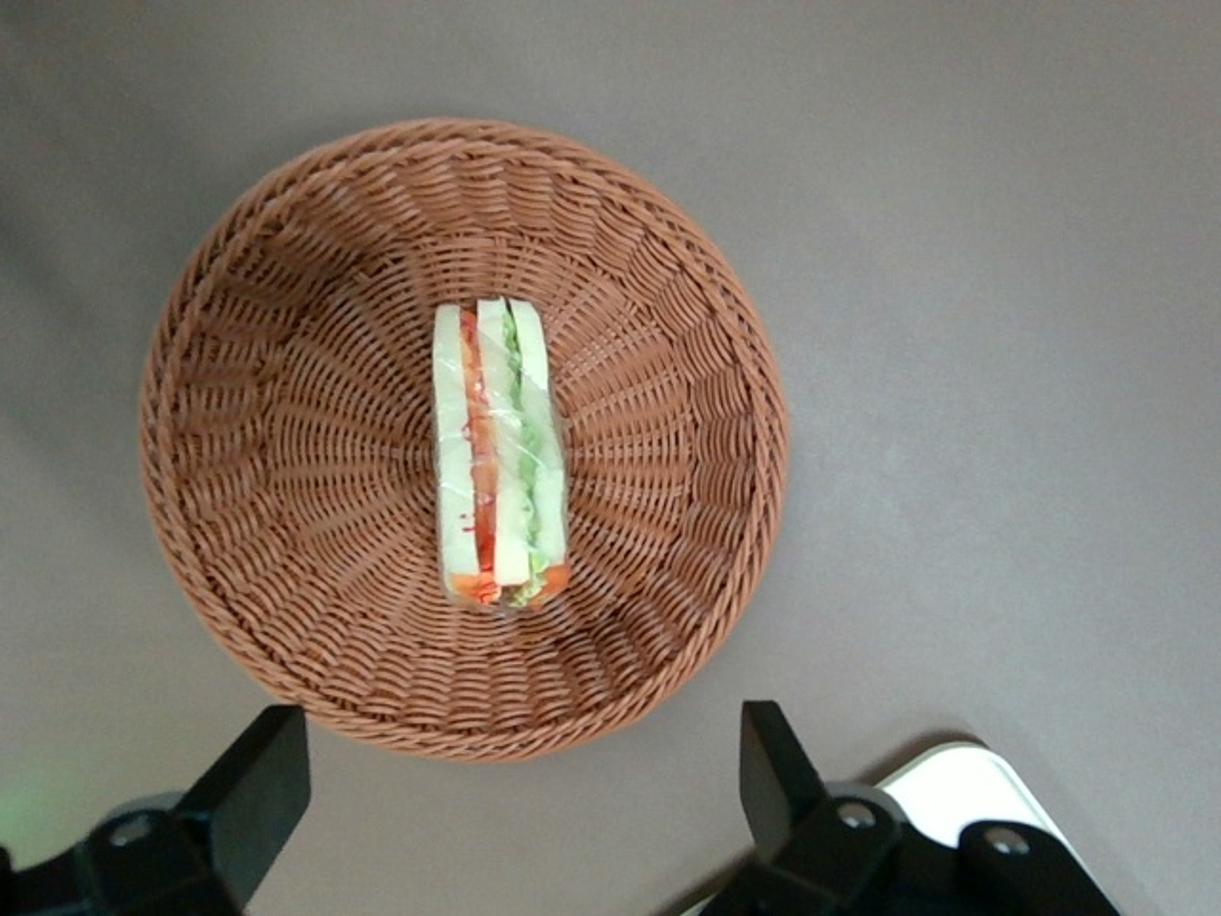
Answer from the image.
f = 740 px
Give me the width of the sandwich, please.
5.0cm.
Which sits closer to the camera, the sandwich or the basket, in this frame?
The sandwich.
